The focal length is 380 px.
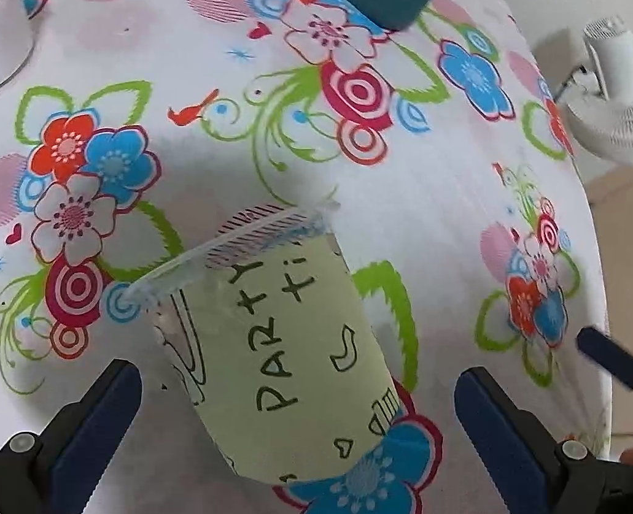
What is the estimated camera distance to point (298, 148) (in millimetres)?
190

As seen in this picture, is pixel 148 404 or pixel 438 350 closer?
pixel 148 404

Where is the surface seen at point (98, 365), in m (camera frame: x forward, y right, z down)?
(0.131, -0.088, 0.044)

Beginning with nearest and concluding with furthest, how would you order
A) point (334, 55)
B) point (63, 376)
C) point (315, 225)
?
point (315, 225), point (63, 376), point (334, 55)

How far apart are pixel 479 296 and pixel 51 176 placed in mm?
234

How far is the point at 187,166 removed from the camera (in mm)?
168

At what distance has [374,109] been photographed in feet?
0.711

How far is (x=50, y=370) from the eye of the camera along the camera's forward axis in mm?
122

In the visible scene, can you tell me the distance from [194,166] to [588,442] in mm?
329

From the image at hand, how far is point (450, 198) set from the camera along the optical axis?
216mm

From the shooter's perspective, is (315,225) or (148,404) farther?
(148,404)

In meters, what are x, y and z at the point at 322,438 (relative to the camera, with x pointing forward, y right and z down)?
(0.092, 0.002, 0.048)

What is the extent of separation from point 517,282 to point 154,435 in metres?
0.220

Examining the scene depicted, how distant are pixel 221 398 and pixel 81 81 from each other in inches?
7.15

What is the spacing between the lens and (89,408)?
7.7 cm

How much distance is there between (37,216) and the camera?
0.448 feet

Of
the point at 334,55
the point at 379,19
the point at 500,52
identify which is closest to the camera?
the point at 334,55

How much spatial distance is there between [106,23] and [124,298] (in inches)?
6.87

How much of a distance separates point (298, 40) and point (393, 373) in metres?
0.206

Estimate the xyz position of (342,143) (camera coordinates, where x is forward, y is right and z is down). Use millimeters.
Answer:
(200, 15, -62)

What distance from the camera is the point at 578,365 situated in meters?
0.221

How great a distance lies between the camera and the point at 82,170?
15.0 centimetres
